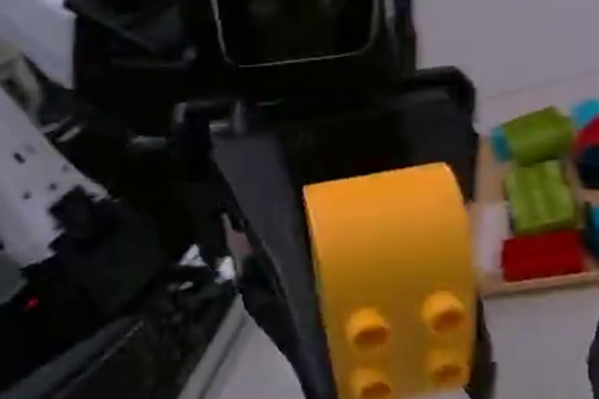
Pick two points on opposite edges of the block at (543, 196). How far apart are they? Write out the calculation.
Real span ≈ 5.7 cm
Edge pixels: (508, 202), (570, 192)
Apparent span = √((570 - 508)² + (202 - 192)²) = 63 px
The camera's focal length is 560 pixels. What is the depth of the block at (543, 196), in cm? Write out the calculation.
Depth = focal length · real span / apparent span = 560 · 5.7 / 63 = 50.7 cm
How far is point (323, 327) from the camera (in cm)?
12.3
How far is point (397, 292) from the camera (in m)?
0.111
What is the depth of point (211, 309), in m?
0.530
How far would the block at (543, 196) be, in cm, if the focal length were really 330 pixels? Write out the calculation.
Depth = focal length · real span / apparent span = 330 · 5.7 / 63 = 29.9 cm
